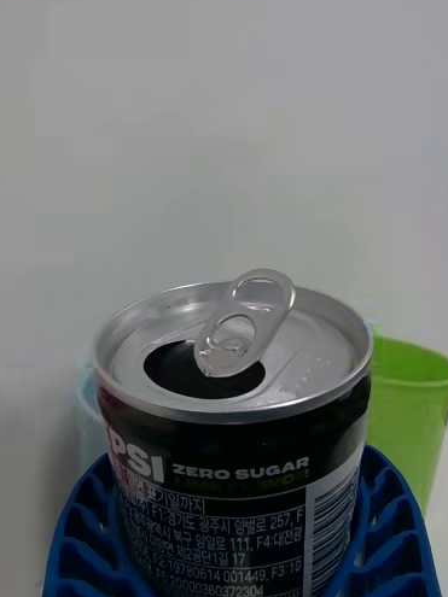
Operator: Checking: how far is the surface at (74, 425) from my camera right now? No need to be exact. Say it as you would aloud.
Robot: Forty-one centimetres.
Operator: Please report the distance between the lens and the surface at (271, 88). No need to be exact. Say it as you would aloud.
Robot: Forty-four centimetres.
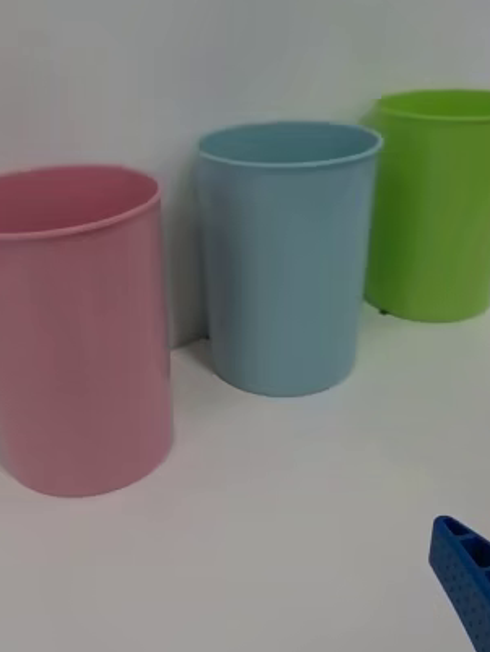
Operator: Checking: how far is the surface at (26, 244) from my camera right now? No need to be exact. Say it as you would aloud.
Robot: Thirty-nine centimetres.
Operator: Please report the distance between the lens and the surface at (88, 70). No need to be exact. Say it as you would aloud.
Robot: Fifty-three centimetres.
